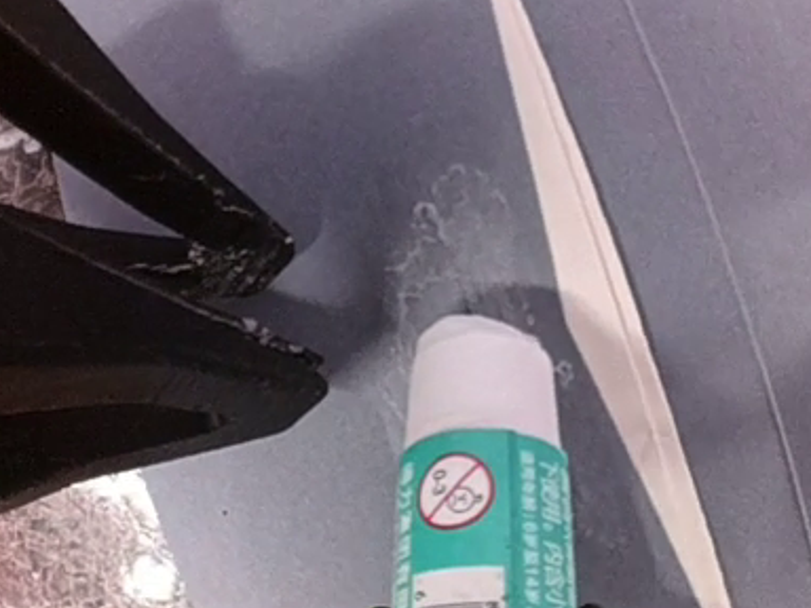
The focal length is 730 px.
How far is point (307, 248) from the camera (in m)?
0.12
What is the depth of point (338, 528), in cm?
11.7
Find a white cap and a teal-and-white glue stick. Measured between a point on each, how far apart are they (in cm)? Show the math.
White cap: pixel (480, 372), depth ≈ 8.9 cm
Teal-and-white glue stick: pixel (484, 590), depth ≈ 7.3 cm
Difference across the image ≈ 2.2 cm
Depth difference = 8.9 - 7.3 = 1.6 cm
Straight-line distance = √(difference across the image² + depth difference²) = √(2.2² + 1.6²) = 2.7 cm
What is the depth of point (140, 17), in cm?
12.2
